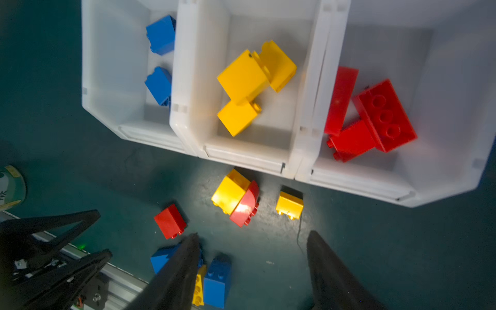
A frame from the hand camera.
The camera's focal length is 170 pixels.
Would a small rightward step of the gripper, as seen by the wrist camera, shrink its side-to-side gap to the red lego at pixel (378, 103)?
=> yes
If the robot grabbed the yellow lego at pixel (230, 193) when it meant to grab the red lego at pixel (378, 103), did it err to the left or right?
=> left
